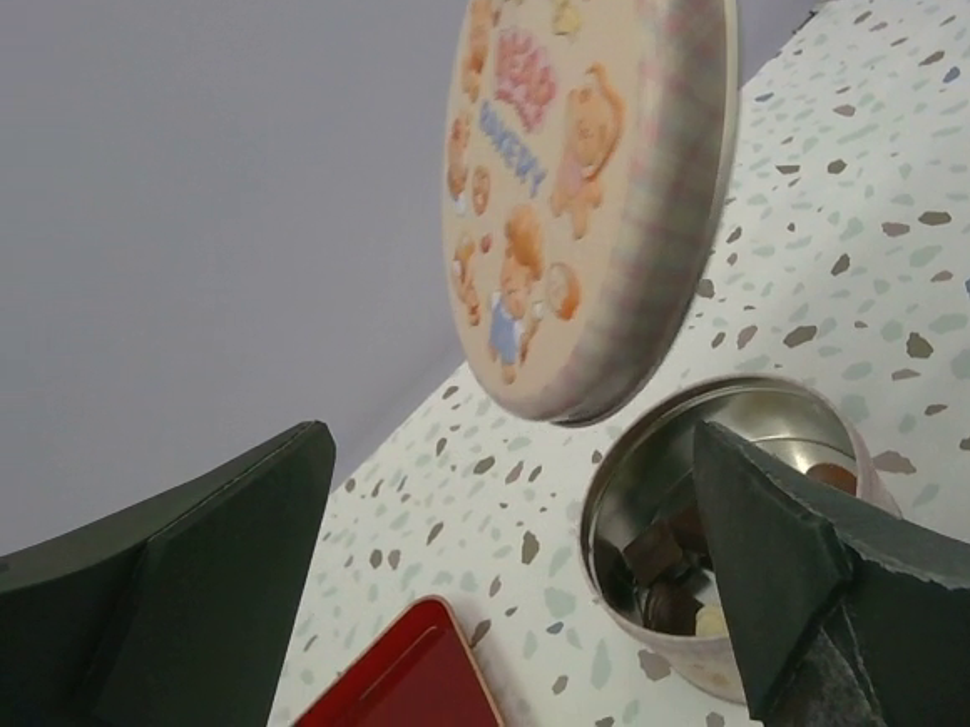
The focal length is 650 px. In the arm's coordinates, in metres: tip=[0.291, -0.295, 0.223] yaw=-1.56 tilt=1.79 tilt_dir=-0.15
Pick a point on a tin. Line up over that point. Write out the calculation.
Tin: at (736, 396)
Where the gripper would land: below the picture
Error right in the picture: about 0.027 m
Error up in the picture: about 0.151 m
Picture right, in the arm's axes = (cos(yaw), sin(yaw)) = (cos(-1.56), sin(-1.56)) = (0.011, -1.000)
Picture up, in the arm's axes = (-sin(yaw), cos(yaw)) = (1.000, 0.011)
Move = error right * picture right + error up * picture up = 0.027 * (0.011, -1.000) + 0.151 * (1.000, 0.011) = (0.151, -0.025) m
New position = tip + move = (0.291, -0.295) + (0.151, -0.025) = (0.442, -0.320) m
Distance to move = sqrt(0.151^2 + (-0.025)^2) = 0.153 m
Already lined up (within 0.02 m)? 0.153 >= 0.02, so no
